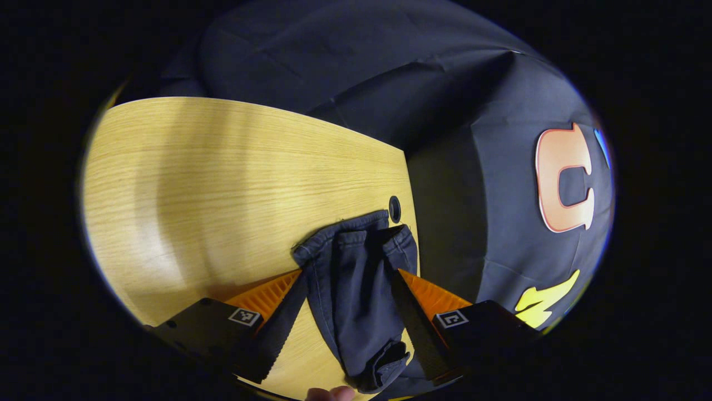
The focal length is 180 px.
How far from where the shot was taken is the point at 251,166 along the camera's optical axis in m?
0.125

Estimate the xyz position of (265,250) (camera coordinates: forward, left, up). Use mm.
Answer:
(125, 71, -41)

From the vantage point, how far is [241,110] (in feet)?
0.374

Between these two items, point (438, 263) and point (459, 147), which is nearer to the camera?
point (459, 147)

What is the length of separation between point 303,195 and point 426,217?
34.6 cm

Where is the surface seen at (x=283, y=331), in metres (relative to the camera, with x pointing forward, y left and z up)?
(0.076, 0.044, -0.088)

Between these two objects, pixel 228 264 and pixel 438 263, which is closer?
pixel 228 264

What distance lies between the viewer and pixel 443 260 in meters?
0.392

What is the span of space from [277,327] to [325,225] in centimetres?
12.6

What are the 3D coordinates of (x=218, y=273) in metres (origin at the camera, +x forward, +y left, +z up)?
(0.089, 0.096, -0.055)

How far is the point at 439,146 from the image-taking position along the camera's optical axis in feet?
1.185

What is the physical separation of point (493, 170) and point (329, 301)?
0.380 meters

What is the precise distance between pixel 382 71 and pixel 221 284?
53.9cm

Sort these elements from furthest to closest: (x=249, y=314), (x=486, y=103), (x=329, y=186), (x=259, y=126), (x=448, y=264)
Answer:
(x=448, y=264) > (x=486, y=103) > (x=329, y=186) > (x=259, y=126) > (x=249, y=314)

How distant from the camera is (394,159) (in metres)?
0.378

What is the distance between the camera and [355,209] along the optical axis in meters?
0.230

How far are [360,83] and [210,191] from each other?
1.526 ft

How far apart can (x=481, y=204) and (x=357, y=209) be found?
27.0 cm

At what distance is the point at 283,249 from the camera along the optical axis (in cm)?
13.8

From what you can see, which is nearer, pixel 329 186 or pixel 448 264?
pixel 329 186

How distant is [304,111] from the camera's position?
1.497 ft

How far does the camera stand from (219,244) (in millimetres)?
95

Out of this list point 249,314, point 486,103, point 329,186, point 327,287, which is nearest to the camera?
point 249,314
